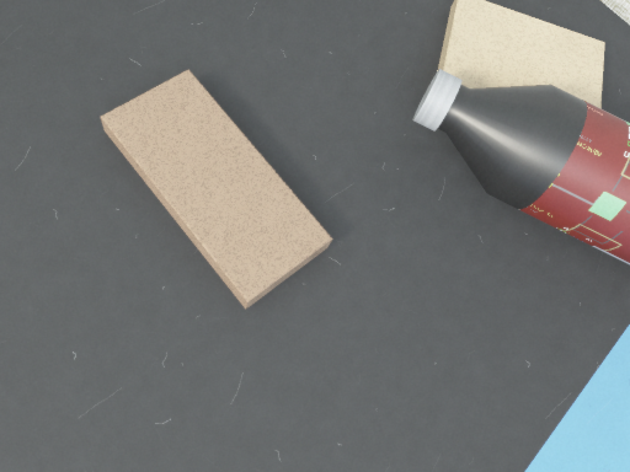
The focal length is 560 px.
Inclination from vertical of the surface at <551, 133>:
67 deg
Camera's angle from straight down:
23 deg
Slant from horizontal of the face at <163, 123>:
0 deg
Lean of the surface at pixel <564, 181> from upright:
36 deg
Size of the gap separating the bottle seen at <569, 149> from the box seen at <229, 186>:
3.0 in
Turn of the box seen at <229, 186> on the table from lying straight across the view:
50 deg
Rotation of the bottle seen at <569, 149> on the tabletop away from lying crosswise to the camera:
24 deg
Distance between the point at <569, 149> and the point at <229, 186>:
6.6 in
